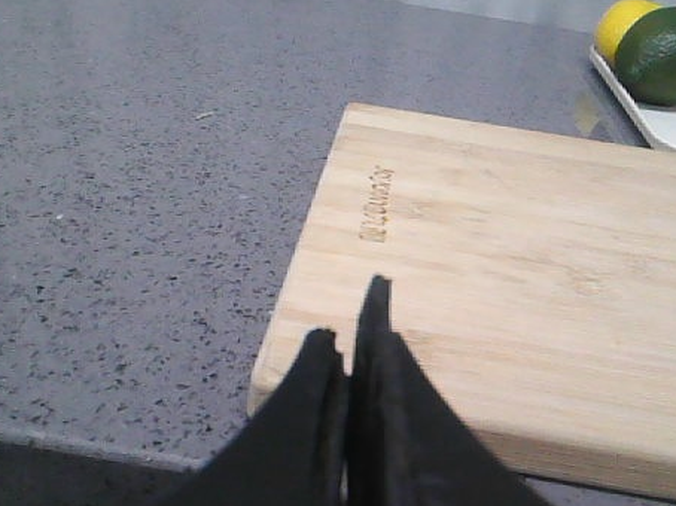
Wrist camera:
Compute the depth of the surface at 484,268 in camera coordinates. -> about 26.6 centimeters
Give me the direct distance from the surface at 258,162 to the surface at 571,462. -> about 21.8 centimeters
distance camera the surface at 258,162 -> about 36.3 centimeters
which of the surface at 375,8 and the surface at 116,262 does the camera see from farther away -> the surface at 375,8
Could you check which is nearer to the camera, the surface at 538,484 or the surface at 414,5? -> the surface at 538,484
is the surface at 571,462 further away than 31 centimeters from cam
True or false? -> false
